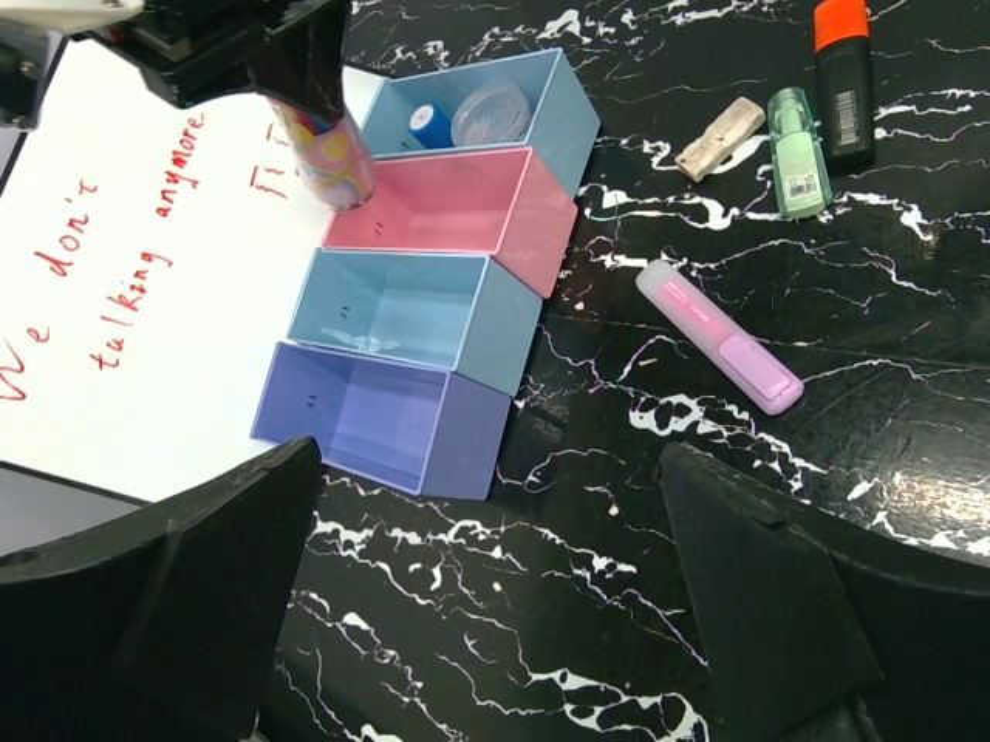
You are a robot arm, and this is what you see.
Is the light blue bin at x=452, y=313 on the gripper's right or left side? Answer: left
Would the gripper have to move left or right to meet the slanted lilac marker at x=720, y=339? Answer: right
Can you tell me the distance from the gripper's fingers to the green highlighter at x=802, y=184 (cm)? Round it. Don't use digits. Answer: twenty-eight centimetres
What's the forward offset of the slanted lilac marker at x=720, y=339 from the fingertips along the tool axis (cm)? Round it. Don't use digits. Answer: fifteen centimetres
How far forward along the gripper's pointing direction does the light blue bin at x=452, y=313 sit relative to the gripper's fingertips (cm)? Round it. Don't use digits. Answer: twenty-five centimetres
